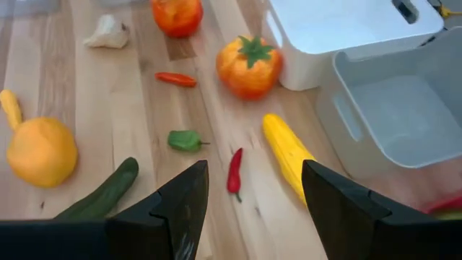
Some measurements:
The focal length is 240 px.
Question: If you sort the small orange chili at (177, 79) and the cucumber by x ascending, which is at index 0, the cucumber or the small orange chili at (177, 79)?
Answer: The cucumber

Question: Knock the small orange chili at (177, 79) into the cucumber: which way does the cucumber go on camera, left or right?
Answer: Left

